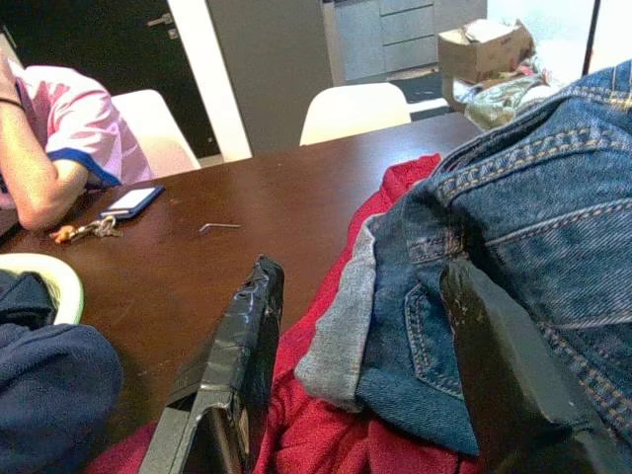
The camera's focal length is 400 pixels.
[INFO] the spot at pixel <488, 142> camera range: 20.5 centimetres
[INFO] dist the spot at pixel <240, 260> to the spot at pixel <488, 142>: 28.0 centimetres
[INFO] front-most of the spot at pixel <340, 158>, the spot at pixel <240, 260>: the spot at pixel <240, 260>
[INFO] viewer distance to the spot at pixel <360, 200>: 46.8 centimetres
[INFO] the spot at pixel <579, 179> range from camera: 14.6 centimetres
